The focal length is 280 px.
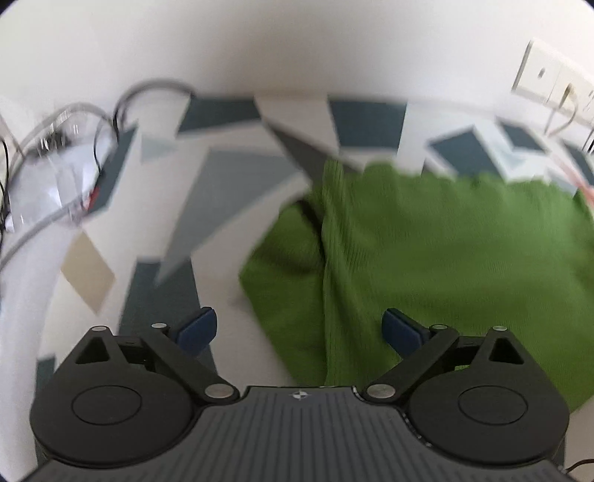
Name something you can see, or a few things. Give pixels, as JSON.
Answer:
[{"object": "green knitted garment", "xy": [426, 237]}]

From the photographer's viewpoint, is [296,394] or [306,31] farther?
[306,31]

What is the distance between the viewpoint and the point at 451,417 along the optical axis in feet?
0.151

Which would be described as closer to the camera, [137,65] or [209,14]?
[209,14]

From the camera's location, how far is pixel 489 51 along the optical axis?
227mm

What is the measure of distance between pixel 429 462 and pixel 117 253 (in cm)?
26.1

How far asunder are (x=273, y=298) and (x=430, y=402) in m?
0.139

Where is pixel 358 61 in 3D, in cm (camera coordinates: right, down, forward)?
(7.3, -21.9, 27.5)

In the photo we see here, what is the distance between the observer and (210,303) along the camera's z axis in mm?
193

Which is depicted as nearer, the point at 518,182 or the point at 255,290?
the point at 255,290

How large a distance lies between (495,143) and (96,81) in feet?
1.781

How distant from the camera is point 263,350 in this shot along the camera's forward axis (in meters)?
0.175

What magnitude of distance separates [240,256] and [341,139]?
0.157 meters

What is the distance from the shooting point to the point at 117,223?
9.10 inches

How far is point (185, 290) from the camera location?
0.653ft

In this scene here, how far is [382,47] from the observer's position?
0.255m

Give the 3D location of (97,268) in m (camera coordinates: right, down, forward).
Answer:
(-0.182, 0.021, 0.208)

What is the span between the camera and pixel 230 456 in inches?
1.58
